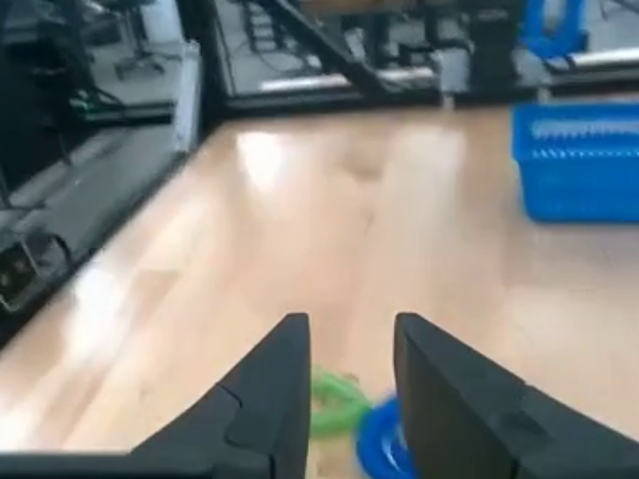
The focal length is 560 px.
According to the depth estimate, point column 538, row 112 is 0.503 m from the camera.
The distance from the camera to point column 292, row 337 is 0.090 m.
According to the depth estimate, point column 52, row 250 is 0.471 m from the camera.
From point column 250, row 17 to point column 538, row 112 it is 0.424 m.
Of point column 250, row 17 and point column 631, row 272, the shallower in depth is point column 631, row 272.
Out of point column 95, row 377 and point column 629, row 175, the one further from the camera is point column 629, row 175.
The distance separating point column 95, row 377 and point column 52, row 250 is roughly 0.175 m.
